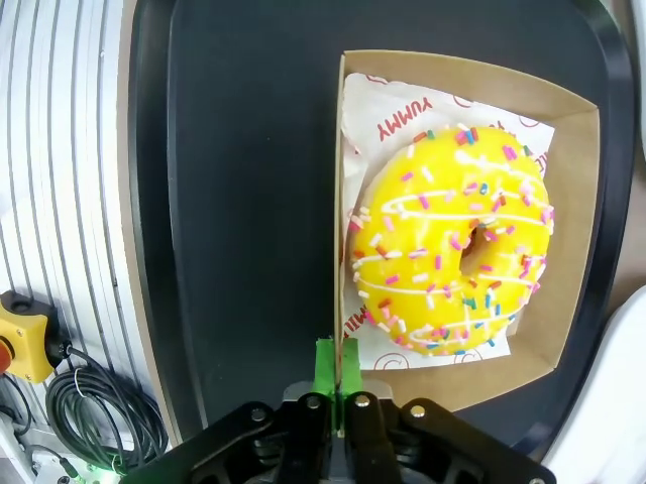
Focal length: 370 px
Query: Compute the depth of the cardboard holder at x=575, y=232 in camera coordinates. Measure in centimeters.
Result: 14.9 centimeters.
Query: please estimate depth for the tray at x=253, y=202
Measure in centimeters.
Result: 16.1 centimeters.
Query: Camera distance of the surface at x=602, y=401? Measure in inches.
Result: 8.4 inches.
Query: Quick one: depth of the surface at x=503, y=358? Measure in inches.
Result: 6.8 inches.
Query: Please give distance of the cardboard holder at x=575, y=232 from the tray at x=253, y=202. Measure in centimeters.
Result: 15.6 centimeters.
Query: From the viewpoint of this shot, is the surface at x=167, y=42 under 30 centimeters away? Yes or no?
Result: Yes.
